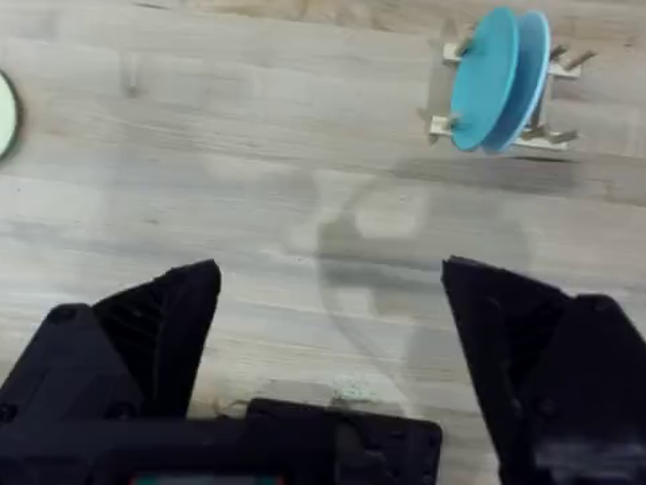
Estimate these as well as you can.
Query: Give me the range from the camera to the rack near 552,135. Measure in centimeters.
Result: 45.9
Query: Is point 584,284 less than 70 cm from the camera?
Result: yes
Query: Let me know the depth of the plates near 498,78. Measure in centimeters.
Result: 37.4
